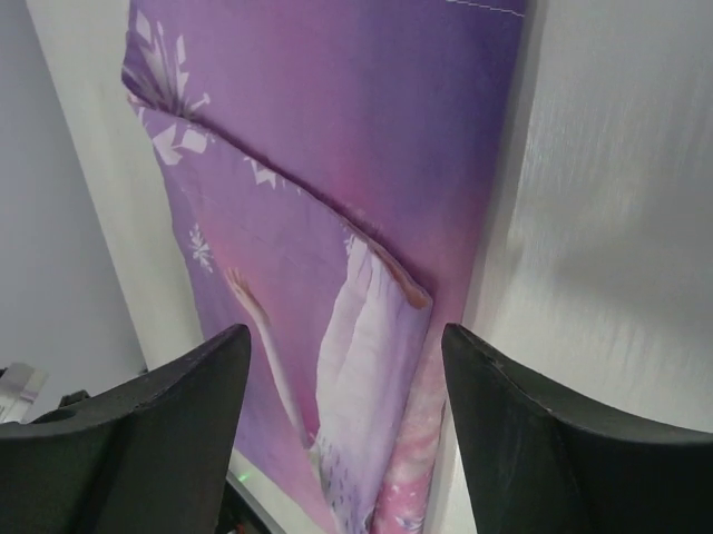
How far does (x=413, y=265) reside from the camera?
190 millimetres

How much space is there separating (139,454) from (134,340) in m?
0.776

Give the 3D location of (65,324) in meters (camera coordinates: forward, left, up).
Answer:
(0.667, 0.450, -0.083)

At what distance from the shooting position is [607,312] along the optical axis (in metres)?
0.138

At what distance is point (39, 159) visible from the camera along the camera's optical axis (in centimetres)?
57.1

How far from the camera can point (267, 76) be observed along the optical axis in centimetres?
21.6

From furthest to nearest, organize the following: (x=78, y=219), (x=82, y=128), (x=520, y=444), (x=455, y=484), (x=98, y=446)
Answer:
1. (x=78, y=219)
2. (x=82, y=128)
3. (x=455, y=484)
4. (x=520, y=444)
5. (x=98, y=446)

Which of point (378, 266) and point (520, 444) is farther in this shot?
point (378, 266)

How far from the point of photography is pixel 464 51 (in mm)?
141

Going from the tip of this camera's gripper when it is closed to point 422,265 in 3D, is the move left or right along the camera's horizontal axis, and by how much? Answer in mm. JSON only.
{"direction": "right", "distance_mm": 32}

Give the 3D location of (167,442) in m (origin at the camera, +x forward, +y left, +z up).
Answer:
(0.081, 0.035, -0.032)

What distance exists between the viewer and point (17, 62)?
520 mm

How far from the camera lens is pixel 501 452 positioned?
0.091 metres

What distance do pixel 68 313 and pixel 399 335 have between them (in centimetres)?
66.2

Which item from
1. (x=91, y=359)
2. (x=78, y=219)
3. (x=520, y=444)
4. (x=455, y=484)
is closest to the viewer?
(x=520, y=444)

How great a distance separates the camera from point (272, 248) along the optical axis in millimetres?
266

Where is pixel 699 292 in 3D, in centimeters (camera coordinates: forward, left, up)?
(11.8, -9.4, -0.6)

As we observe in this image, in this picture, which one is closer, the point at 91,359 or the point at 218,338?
the point at 218,338

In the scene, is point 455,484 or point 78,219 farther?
point 78,219

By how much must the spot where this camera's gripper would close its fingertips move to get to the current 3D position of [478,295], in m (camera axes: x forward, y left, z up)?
(0.023, -0.052, 0.010)

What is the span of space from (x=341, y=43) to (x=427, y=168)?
6.3 cm

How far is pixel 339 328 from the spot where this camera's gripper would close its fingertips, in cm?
9.2

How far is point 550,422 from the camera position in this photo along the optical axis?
0.071m

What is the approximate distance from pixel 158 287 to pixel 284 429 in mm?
235

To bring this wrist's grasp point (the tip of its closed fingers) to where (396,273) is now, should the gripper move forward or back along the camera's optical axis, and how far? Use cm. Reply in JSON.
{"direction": "forward", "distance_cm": 4.1}

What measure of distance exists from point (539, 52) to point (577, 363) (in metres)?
0.102

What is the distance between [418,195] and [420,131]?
2.5cm
